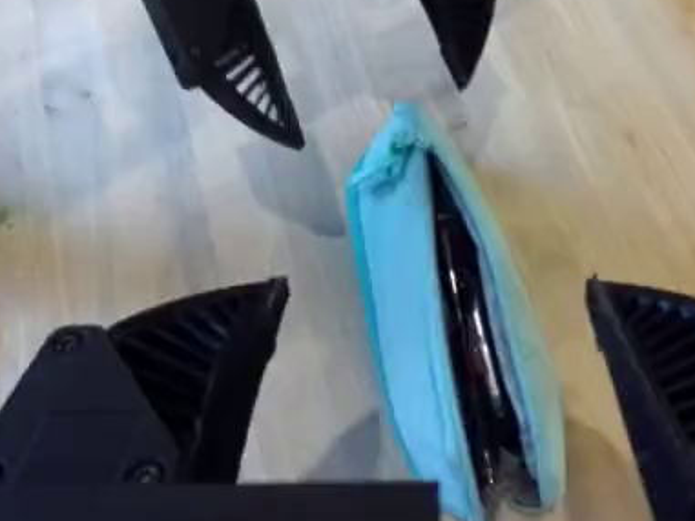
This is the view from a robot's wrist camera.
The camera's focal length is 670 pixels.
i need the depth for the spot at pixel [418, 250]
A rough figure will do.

Approx. 13 inches.

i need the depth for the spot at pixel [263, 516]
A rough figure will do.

Approx. 4 inches.

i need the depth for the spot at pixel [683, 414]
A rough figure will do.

Approx. 5 inches.

